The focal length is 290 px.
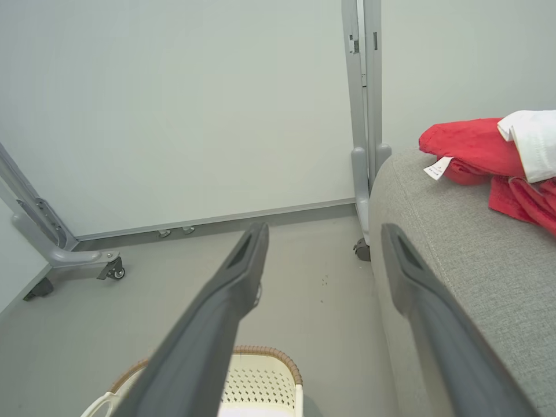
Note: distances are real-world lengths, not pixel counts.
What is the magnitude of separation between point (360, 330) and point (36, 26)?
3.180 ft

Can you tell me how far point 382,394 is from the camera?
0.47 metres

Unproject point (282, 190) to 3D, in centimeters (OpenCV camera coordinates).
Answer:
(1.4, -5.2, 84.6)

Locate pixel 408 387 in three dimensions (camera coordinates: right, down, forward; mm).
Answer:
(136, 188, 280)

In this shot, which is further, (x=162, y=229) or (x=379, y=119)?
(x=162, y=229)

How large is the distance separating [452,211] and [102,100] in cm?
81.7

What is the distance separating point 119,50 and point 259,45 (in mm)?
320

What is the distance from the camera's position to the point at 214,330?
0.224ft

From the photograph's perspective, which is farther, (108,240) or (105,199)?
(108,240)

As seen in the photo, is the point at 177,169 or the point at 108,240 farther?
the point at 108,240

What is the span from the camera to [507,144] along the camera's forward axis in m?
0.25

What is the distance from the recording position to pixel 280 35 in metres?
0.63

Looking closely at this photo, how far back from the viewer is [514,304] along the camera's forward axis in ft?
0.65

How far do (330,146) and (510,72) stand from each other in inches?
18.34

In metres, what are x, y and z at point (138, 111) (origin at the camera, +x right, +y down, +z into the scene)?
(-0.350, -0.244, 0.753)

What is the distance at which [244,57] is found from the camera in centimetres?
65.8

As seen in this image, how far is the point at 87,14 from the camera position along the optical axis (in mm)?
639

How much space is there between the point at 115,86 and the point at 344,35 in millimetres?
556

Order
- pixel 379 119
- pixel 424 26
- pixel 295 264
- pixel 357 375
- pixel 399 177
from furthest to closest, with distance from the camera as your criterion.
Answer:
pixel 295 264 > pixel 379 119 > pixel 424 26 > pixel 357 375 > pixel 399 177

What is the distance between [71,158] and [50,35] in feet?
1.03

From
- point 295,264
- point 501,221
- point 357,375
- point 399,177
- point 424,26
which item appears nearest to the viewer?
point 501,221

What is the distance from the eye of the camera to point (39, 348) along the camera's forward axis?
2.471 ft

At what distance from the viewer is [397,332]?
319 mm
